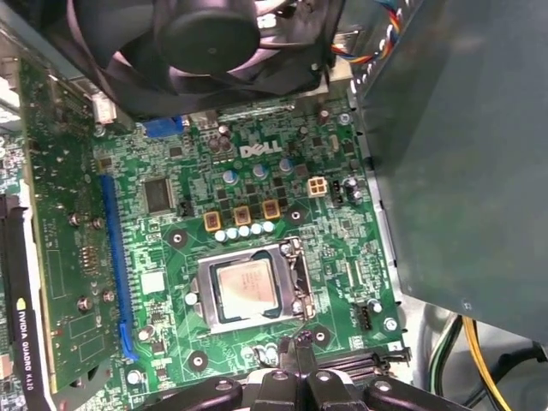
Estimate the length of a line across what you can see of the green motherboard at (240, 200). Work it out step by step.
Real size ~ 17.8 cm
Edge pixels: (37, 242), (364, 175)
Apparent size = sqrt((364 - 37)**2 + (242 - 175)**2) = 334 px
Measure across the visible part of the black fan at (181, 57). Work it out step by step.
Real size ~ 9.6 cm
Edge pixels: (80, 57), (330, 57)
Apparent size = 330 - 80 = 250 px
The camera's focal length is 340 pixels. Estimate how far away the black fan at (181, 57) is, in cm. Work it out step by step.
Depth = focal length * real size / apparent size = 340 * 9.6 / 250 = 13.1 cm
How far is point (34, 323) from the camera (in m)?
0.14
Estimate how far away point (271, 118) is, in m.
0.22
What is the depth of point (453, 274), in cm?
15.0
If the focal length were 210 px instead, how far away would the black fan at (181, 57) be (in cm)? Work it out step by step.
Depth = focal length * real size / apparent size = 210 * 9.6 / 250 = 8.1 cm
